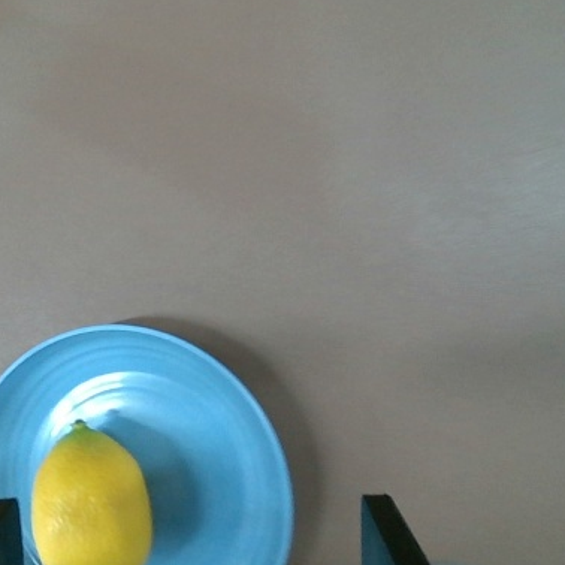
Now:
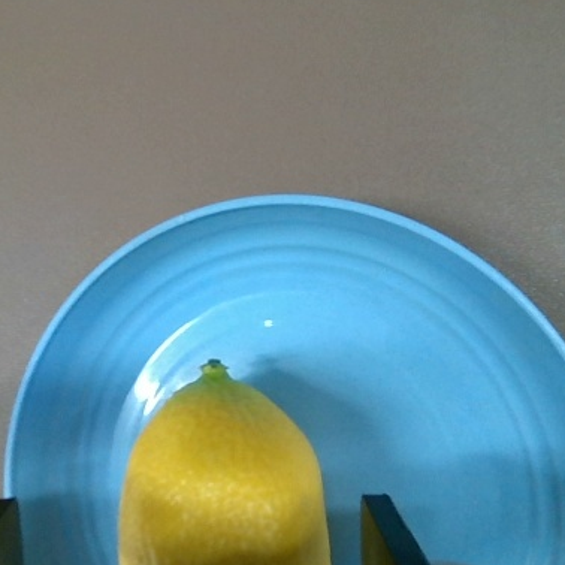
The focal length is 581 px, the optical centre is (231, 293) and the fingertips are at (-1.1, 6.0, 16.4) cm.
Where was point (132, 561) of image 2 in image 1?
[40, 525]
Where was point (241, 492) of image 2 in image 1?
[90, 493]
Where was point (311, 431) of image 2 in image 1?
[137, 449]
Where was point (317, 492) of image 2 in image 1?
[137, 485]
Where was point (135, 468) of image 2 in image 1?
[37, 481]
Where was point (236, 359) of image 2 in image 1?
[97, 411]
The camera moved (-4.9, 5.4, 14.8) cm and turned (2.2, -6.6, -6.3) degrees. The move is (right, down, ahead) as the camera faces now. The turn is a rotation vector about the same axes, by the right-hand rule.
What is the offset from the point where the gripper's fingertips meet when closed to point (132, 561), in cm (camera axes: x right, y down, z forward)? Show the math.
Match in image 1: (40, 525)
Lens distortion: small
Corrected for the turn = (40, 525) rotated by (-2.2, 6.6, 6.3) degrees = (85, 525)
Parallax in x = 85 − 132 = -47 px
Pixels from centre = 85 − 231 = -146 px
Depth = (focal length × move right − pixels from centre × move ahead) / parallax = (581 × (-4.9) − (-146) × 14.8) / (-47) = (-2846.9 − (-2160.8)) / (-47) = -686.1 / (-47) = 14.6 cm
Right of the camera = (x − centre x) × depth / focal length = (132 − 231) × 14.6 / 581 = -2.5 cm
Down from the camera = (y − centre y) × depth / focal length = (561 − 293) × 14.6 / 581 = 6.7 cm
Offset = (right, down, depth) − fingertips = (-2.5, 6.7, 14.6) − (-1.1, 6.0, 16.4) = (-1.4, 0.7, -1.8) cm
If I closed now, would that point be between the fingertips? yes
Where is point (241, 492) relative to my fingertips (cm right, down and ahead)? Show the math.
Match in image 1: (90, 493)
Lens distortion: small
Corrected for the turn = (90, 493) rotated by (-2.2, 6.6, 6.3) degrees = (136, 500)
Parallax in x = 136 − 241 = -105 px
Pixels from centre = 136 − 231 = -95 px
Depth = (focal length × move right − pixels from centre × move ahead) / parallax = (581 × (-4.9) − (-95) × 14.8) / (-105) = (-2846.9 − (-1406)) / (-105) = -1440.9 / (-105) = 13.7 cm
Right of the camera = (x − centre x) × depth / focal length = (241 − 231) × 13.7 / 581 = 0.2 cm
Down from the camera = (y − centre y) × depth / focal length = (492 − 293) × 13.7 / 581 = 4.7 cm
Offset = (right, down, depth) − fingertips = (0.2, 4.7, 13.7) − (-1.1, 6.0, 16.4) = (1.3, -1.3, -2.7) cm
If I closed now, would that point be between the fingertips? maybe
